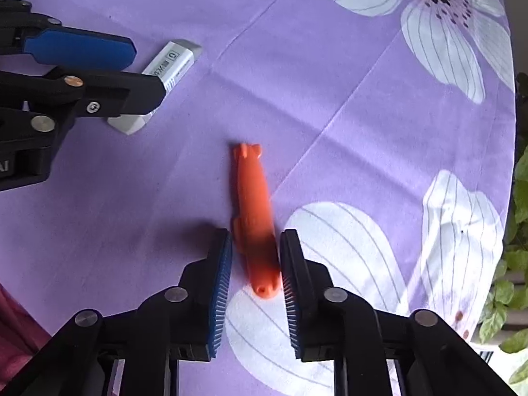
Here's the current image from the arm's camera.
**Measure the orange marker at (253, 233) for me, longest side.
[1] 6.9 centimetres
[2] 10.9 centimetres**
1

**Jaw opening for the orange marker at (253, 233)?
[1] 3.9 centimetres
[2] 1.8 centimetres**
2

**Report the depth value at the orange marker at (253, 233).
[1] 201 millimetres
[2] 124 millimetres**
2

